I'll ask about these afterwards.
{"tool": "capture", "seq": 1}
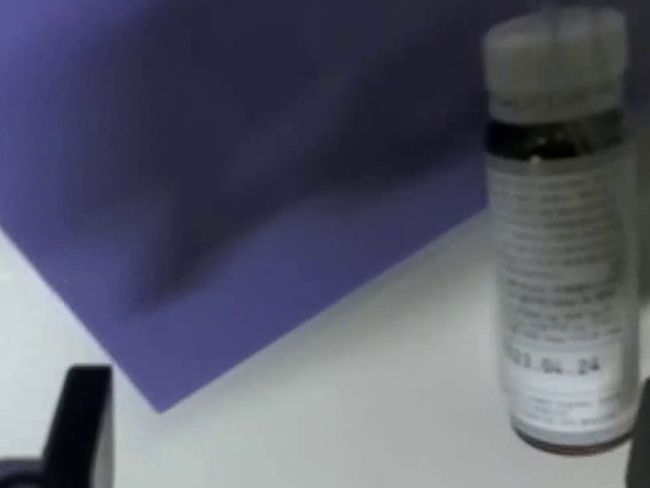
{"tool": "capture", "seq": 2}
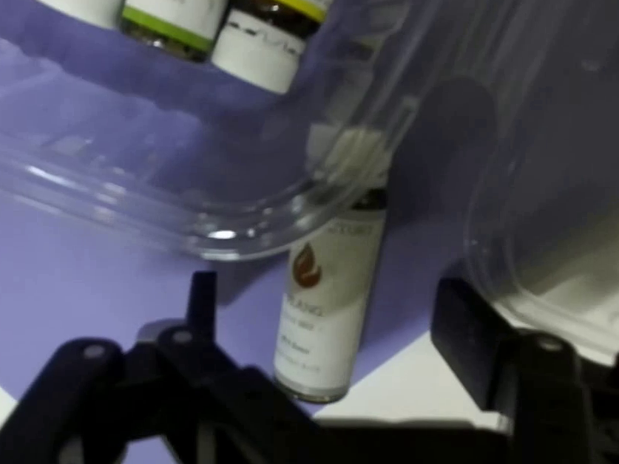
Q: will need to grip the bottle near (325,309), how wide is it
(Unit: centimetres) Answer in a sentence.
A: Side to side, the width of the bottle near (325,309) is about 2.5 cm.
